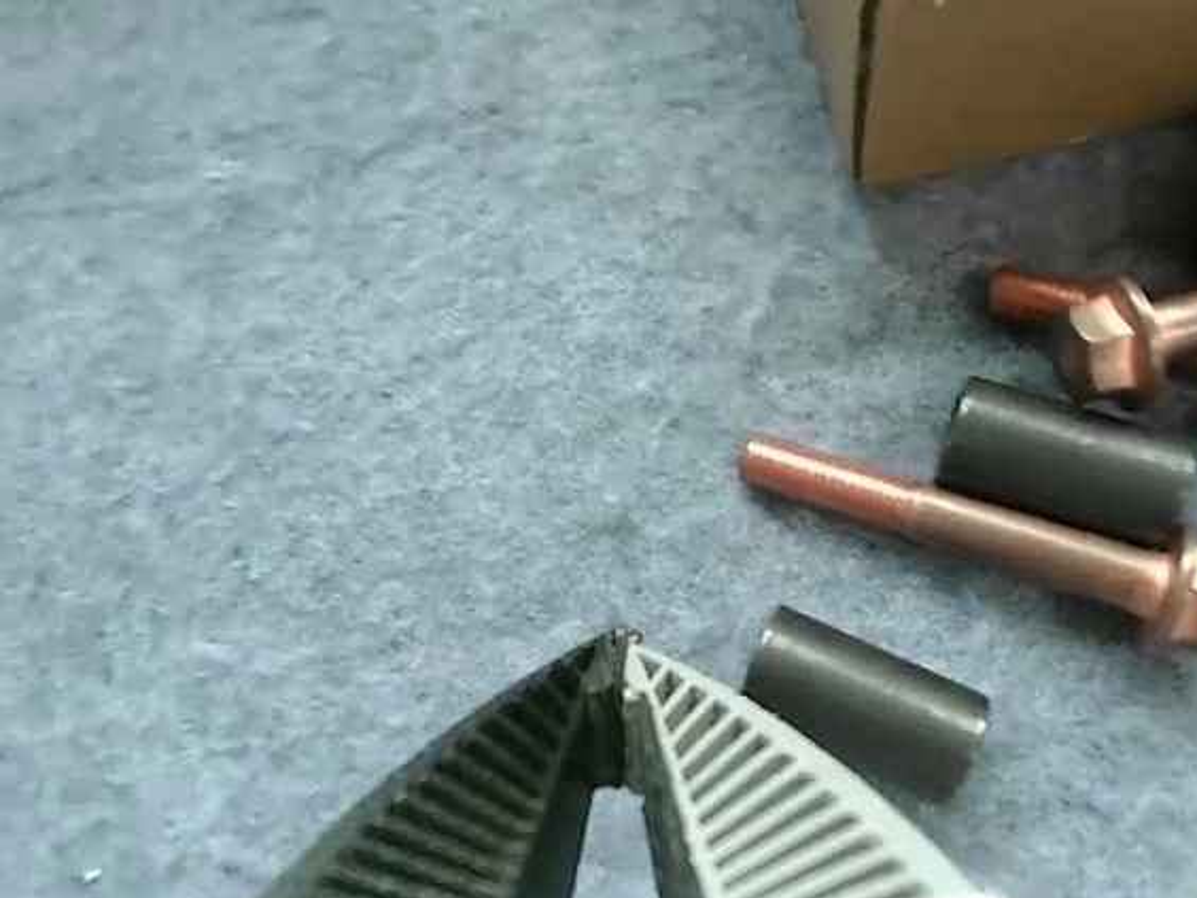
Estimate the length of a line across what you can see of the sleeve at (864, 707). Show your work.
True size ≈ 3.4 cm
Edge pixels: (751, 656), (973, 757)
Apparent size = √((973 − 751)² + (757 − 656)²) = 244 px
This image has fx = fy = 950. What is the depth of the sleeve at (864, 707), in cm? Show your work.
Depth = focal length × true size ÷ apparent size = 950 × 3.4 ÷ 244 = 13.2 cm
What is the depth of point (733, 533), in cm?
16.2
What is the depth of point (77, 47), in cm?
20.4
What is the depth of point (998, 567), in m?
0.149
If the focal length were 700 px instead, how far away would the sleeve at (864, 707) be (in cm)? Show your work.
Depth = focal length × true size ÷ apparent size = 700 × 3.4 ÷ 244 = 9.8 cm
